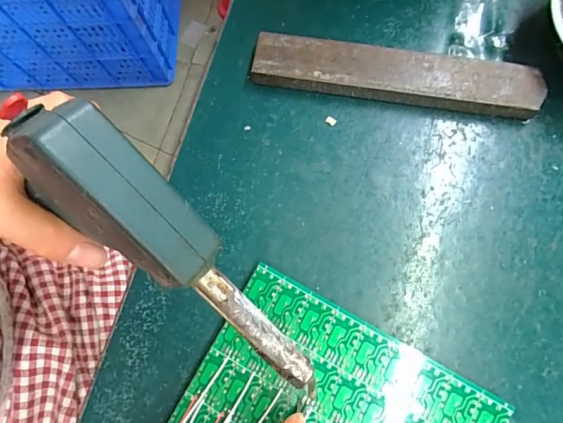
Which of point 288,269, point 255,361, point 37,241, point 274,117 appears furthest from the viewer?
point 274,117

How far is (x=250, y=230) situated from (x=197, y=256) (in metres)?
0.110

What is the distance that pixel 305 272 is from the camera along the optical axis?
25.6cm

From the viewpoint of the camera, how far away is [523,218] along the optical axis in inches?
10.12

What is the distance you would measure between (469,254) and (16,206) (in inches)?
10.12

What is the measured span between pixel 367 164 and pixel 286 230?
0.242 feet

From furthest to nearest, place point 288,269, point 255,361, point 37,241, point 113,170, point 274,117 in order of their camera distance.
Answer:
point 274,117 > point 288,269 > point 255,361 > point 37,241 > point 113,170

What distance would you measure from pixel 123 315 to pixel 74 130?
6.24 inches

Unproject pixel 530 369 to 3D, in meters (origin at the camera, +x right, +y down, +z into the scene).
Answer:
(0.152, 0.096, 0.236)

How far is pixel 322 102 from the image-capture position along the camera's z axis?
0.285m

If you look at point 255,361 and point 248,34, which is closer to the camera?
point 255,361

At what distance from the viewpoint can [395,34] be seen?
29.5 centimetres

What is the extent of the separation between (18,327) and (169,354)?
5.20 inches

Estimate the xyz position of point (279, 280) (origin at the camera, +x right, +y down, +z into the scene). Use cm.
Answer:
(-0.1, 4.4, 24.3)

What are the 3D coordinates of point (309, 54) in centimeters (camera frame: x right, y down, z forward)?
(2.0, -11.3, 27.7)

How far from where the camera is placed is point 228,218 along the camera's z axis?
0.269m

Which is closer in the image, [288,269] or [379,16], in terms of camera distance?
[288,269]

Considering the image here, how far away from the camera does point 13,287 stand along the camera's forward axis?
0.307 metres

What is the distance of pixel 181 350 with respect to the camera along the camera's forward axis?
0.250 metres

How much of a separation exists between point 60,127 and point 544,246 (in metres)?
0.279

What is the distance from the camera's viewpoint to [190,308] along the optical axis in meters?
0.255

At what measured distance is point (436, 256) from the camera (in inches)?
10.00

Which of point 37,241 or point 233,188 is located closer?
point 37,241
